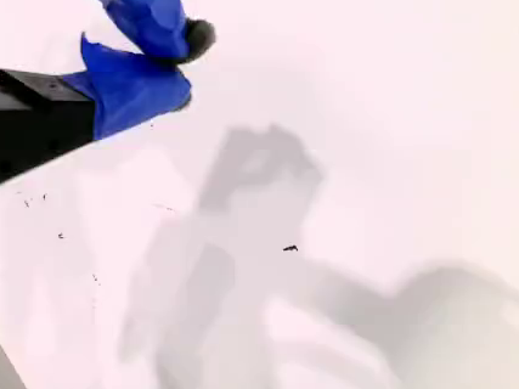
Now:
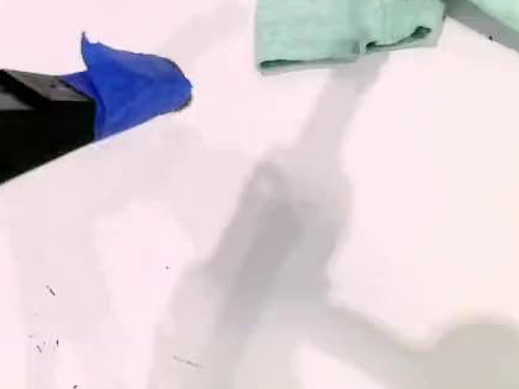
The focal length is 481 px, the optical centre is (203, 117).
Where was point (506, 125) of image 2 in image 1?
out of view
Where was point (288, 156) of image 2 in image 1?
[278, 14]
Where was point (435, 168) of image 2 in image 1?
[423, 16]
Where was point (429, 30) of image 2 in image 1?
out of view
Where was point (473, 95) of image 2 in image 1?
out of view
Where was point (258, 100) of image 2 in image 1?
out of view
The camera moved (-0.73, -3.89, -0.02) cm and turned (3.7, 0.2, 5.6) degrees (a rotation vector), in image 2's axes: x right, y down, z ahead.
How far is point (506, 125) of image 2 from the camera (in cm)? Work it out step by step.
Same point in image 1: out of view, so can't triangulate
Depth ≈ 12.2 cm
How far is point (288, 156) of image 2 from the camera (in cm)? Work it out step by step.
Same point in image 1: (278, 14)
Lens distortion: small
Without the rotation = (278, 14) rotated by (-3.7, -0.2, -5.6) degrees = (267, 39)
Shift in y = 39 - 156 = -117 px
Pixels from centre = 39 - 117 = -78 px
Depth = (focal length · move down - pixels from centre · move ahead) / shift = (481 · (-3.89) - (-78) · (-0.02)) / (-117) = (-1871.09 - 1.56) / (-117) = -1872.65 / (-117) = 16.0 cm
